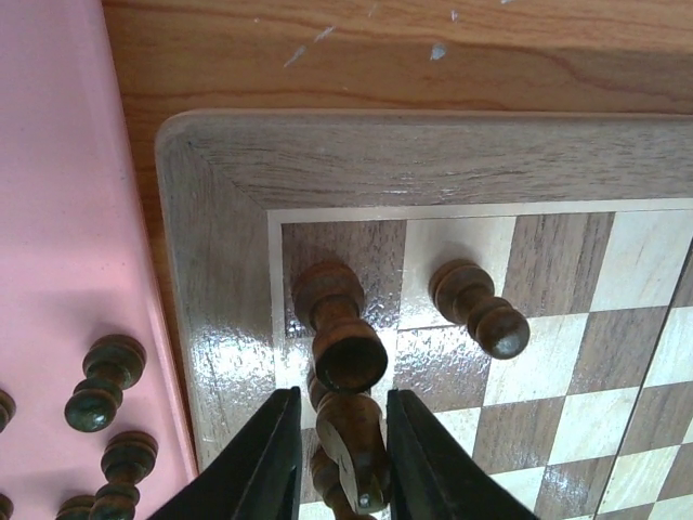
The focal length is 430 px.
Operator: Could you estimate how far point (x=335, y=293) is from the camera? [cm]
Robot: About 9.5cm.
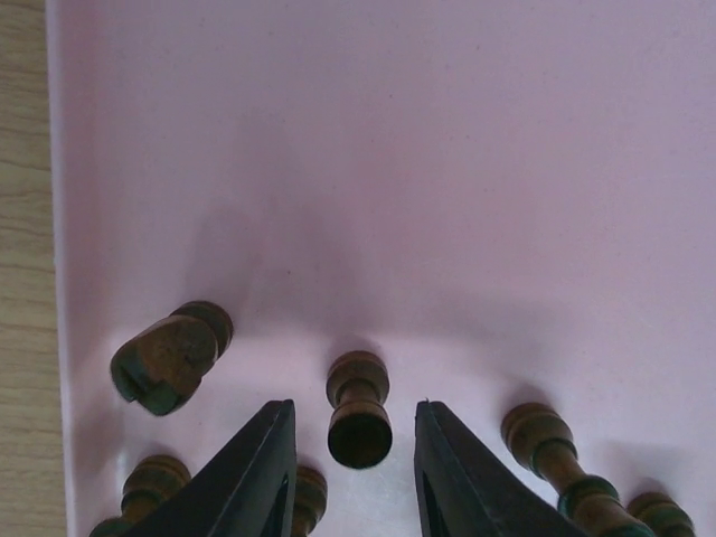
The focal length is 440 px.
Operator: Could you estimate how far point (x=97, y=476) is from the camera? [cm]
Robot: About 12.0cm.
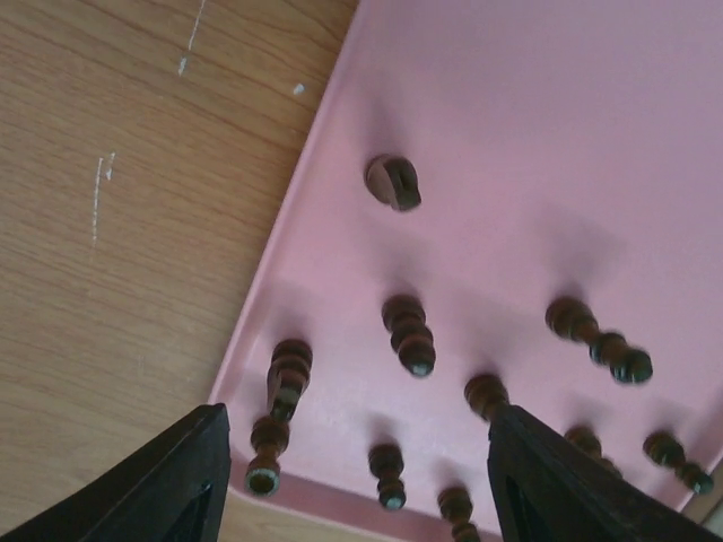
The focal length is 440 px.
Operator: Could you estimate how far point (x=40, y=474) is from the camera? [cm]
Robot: About 19.3cm.
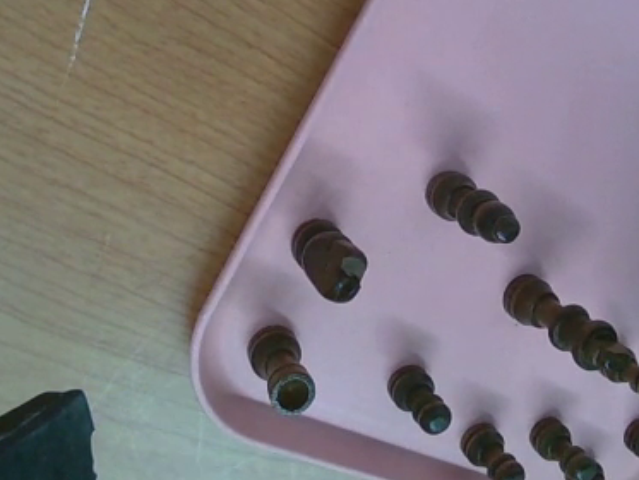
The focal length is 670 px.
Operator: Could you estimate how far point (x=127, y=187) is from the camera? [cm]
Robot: About 20.2cm.
